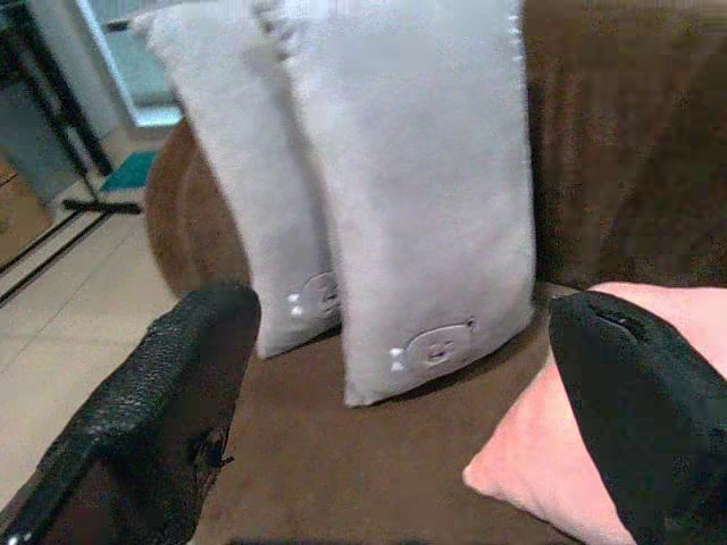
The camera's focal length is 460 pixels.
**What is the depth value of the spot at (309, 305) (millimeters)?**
574 mm

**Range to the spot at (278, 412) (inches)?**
21.4 in

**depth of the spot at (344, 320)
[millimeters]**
501 mm

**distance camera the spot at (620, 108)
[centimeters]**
54.5 cm

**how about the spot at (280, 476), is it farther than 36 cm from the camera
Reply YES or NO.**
YES

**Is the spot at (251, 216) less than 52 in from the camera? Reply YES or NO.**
YES

